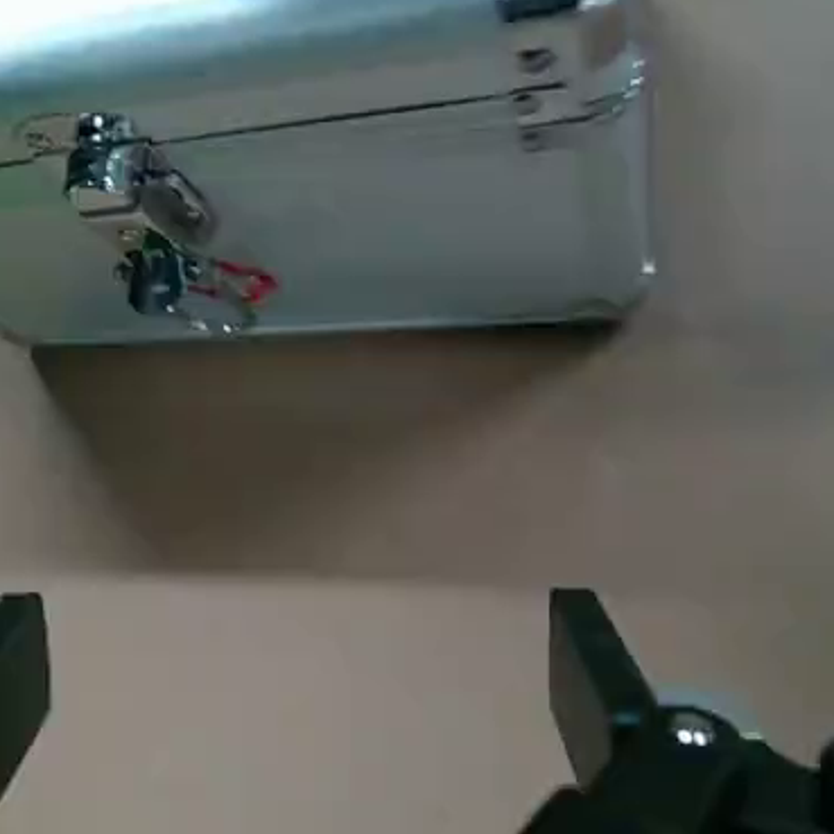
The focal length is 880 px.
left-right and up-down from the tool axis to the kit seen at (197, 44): Left by 2 centimeters; up by 10 centimeters.
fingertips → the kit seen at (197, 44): 11 centimeters.
